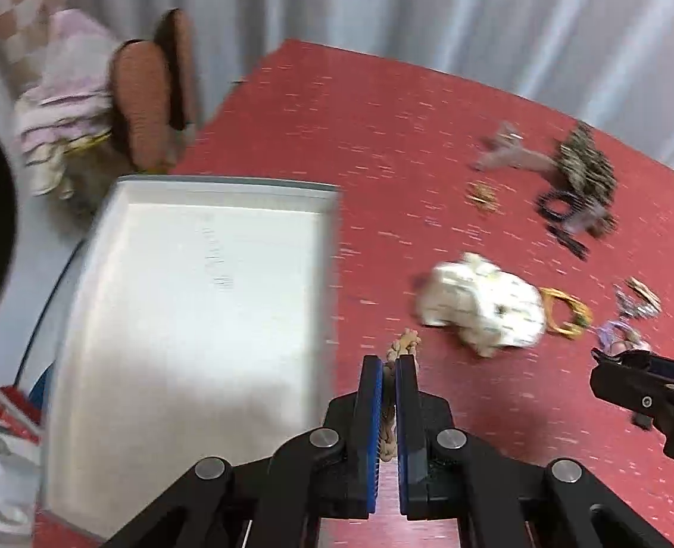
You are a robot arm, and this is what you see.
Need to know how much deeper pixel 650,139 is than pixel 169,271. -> About 17.8 cm further away.
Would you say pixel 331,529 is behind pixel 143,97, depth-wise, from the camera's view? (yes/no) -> no
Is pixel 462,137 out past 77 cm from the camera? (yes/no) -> no
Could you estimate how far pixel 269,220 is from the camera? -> It's about 32.0 cm away.
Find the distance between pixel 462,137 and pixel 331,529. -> Somewhere around 41.8 cm.
